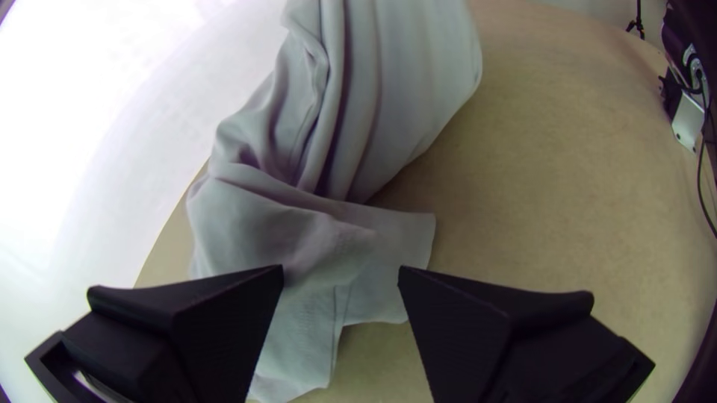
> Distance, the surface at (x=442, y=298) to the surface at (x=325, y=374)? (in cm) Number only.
10.4
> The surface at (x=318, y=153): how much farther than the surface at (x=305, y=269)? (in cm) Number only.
3.7
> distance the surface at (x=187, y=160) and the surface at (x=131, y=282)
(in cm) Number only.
26.1
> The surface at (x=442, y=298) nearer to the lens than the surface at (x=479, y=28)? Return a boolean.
True
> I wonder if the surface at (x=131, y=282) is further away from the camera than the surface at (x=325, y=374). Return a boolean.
True
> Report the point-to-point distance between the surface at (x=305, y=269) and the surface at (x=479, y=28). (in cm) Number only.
41.5
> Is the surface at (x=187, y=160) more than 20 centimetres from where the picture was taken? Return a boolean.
True
